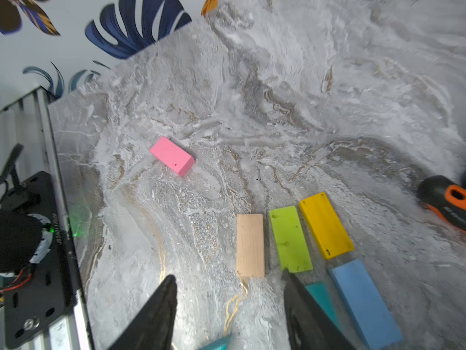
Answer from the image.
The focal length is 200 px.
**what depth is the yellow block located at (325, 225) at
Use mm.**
205 mm

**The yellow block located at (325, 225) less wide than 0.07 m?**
Yep

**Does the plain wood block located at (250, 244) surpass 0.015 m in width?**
Yep

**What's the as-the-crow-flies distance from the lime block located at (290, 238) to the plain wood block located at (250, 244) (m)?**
0.042 m

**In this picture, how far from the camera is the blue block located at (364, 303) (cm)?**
17.6 cm

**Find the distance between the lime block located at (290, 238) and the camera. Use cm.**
20.4 cm

